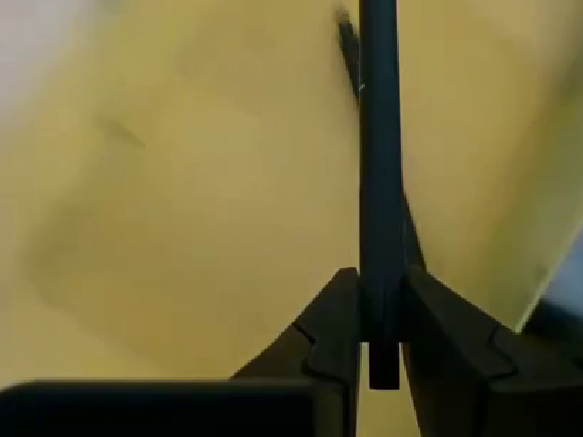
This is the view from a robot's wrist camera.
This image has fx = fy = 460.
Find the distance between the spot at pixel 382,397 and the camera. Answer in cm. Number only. 22.6
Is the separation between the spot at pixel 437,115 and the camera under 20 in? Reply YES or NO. YES
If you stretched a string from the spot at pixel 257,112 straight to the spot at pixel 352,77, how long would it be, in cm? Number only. 5.0
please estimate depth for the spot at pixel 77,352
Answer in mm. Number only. 212
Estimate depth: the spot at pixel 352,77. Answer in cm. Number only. 22.4
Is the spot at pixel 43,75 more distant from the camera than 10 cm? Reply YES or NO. YES
